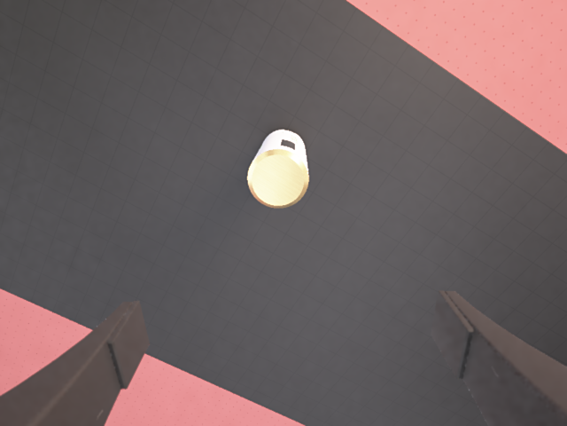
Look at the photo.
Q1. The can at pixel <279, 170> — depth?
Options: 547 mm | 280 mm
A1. 280 mm

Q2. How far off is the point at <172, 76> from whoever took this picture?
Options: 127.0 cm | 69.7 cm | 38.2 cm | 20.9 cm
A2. 38.2 cm

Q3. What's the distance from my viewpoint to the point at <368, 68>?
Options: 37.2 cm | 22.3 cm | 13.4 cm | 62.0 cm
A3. 37.2 cm

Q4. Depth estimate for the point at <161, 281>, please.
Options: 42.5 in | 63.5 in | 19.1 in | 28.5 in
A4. 19.1 in

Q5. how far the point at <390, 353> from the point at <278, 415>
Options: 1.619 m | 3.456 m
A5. 1.619 m

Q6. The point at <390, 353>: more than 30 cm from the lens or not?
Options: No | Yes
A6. Yes

